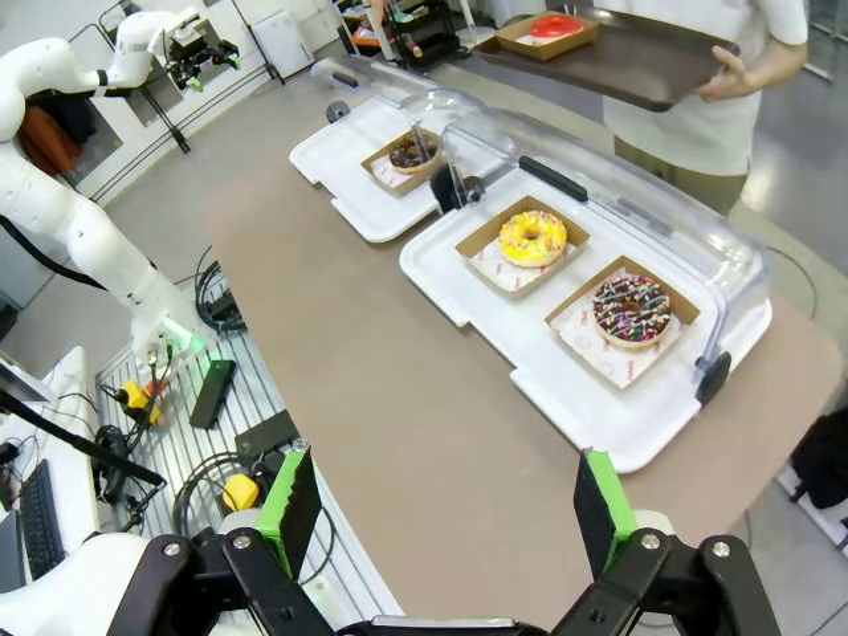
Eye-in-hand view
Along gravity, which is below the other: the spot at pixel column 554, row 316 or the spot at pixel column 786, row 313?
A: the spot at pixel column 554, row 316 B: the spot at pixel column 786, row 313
B
